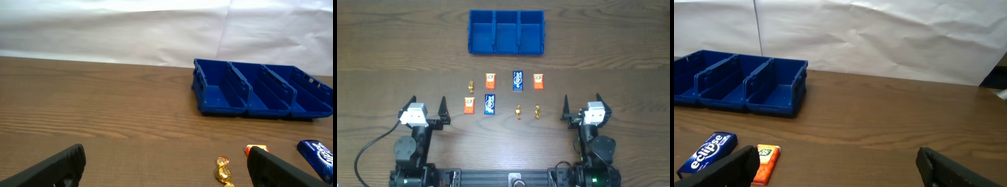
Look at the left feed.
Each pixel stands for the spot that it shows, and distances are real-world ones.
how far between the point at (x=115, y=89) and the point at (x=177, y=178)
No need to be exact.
30 cm.
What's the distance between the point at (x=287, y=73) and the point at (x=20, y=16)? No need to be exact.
84 cm.
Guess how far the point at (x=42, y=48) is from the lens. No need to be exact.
59 cm.
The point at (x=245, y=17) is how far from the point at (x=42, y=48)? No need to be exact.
69 cm.
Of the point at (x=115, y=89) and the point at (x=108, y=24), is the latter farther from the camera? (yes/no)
Yes.
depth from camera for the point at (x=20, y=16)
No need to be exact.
54 cm.
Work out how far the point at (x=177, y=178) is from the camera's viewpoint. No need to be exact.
26 cm.
